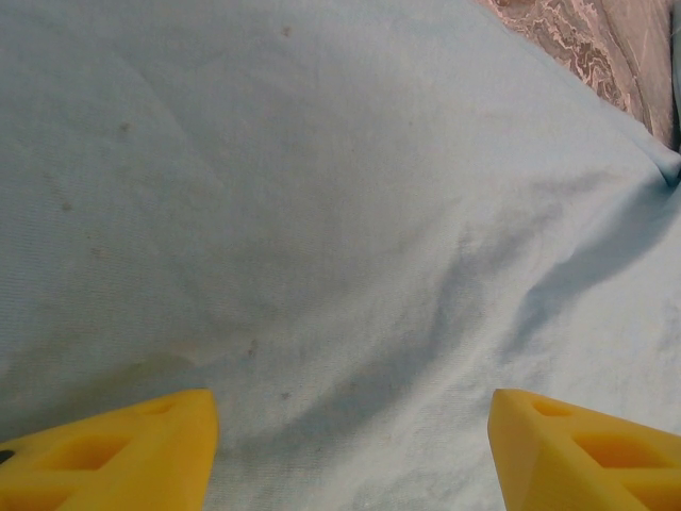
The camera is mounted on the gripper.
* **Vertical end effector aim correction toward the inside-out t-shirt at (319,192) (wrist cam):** Up.
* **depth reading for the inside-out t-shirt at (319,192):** 4.4 inches.
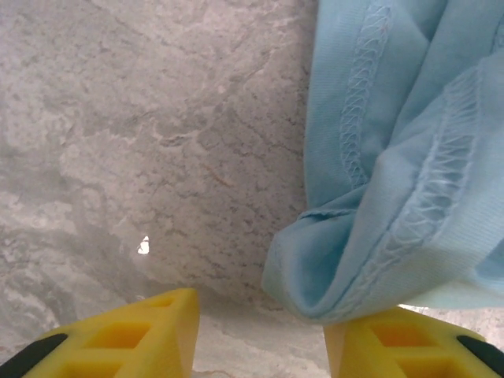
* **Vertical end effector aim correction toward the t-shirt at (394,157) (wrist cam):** Up.
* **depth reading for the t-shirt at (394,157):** 2.2 inches.
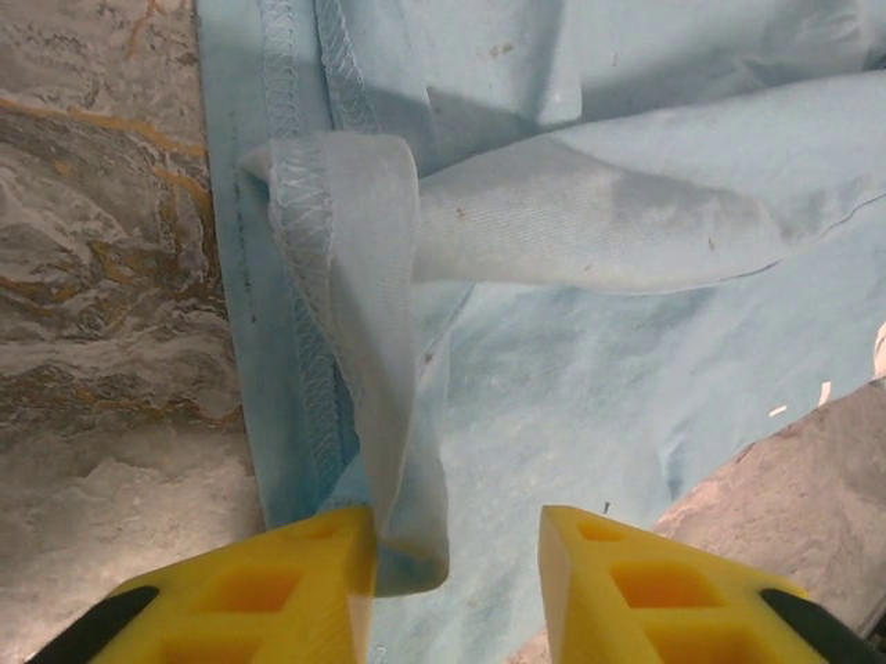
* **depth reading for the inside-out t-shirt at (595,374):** 6.1 inches.
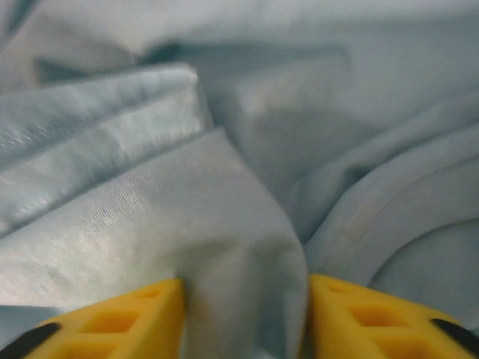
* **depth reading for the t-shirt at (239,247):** 3.3 inches.
